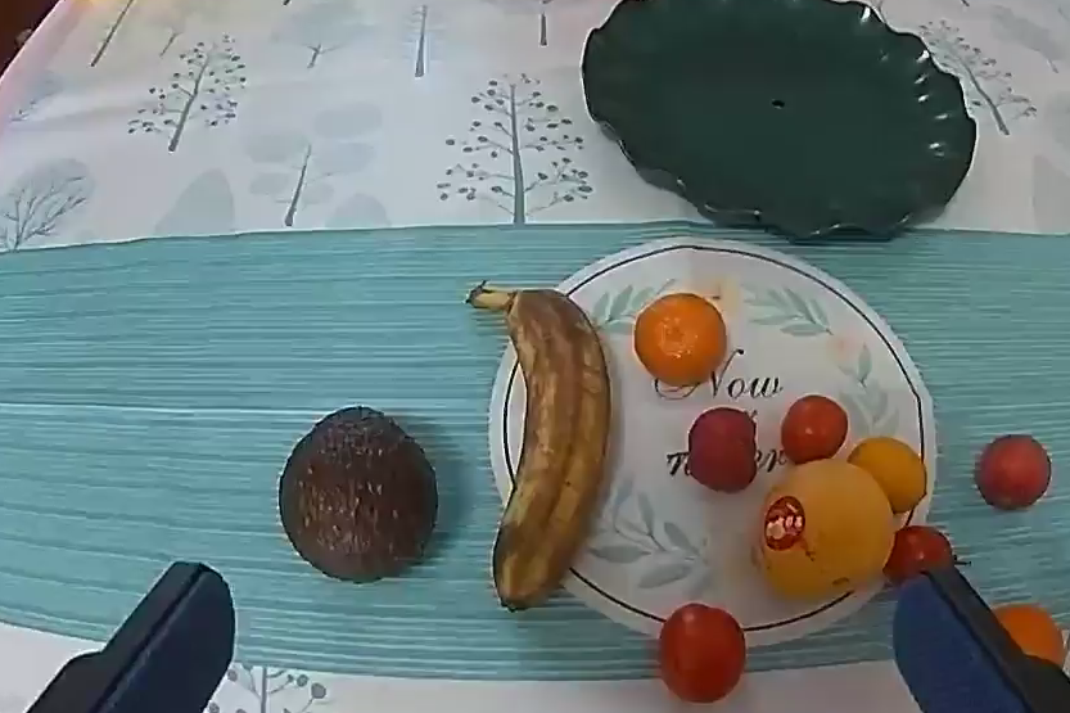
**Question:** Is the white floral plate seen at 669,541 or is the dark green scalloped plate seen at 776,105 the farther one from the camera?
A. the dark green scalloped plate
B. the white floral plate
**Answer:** A. the dark green scalloped plate

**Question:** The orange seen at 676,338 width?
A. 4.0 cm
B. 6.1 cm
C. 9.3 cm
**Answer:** A. 4.0 cm

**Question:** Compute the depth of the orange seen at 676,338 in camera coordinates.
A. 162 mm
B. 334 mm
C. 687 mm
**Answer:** B. 334 mm

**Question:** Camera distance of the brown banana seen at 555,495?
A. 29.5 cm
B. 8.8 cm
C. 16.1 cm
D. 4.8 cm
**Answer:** A. 29.5 cm

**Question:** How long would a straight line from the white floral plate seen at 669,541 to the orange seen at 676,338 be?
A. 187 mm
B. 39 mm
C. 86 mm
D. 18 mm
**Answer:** C. 86 mm

